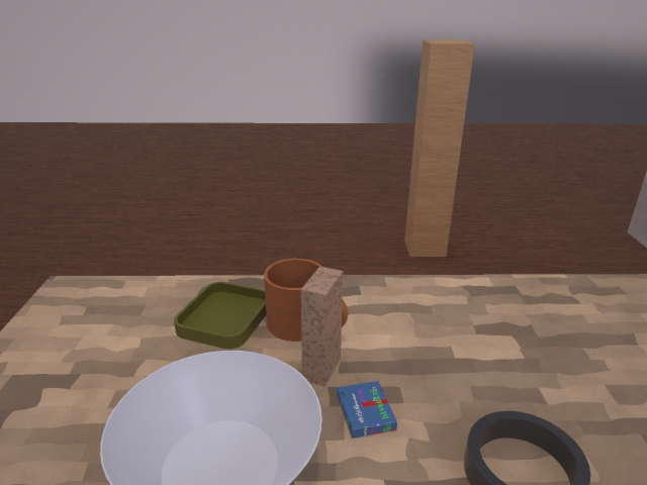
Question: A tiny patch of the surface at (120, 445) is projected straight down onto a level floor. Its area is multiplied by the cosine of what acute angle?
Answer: 57°

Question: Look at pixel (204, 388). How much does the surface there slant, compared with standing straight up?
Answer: 36°

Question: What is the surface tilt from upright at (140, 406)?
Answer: 32°

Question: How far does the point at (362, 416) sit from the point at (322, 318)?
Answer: 0.10 m

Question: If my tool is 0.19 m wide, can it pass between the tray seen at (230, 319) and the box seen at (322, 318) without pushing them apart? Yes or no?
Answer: No

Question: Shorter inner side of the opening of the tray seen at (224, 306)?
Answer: 0.08 m

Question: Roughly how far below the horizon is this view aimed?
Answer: 27°

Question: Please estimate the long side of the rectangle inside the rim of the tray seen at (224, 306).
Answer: 0.10 m

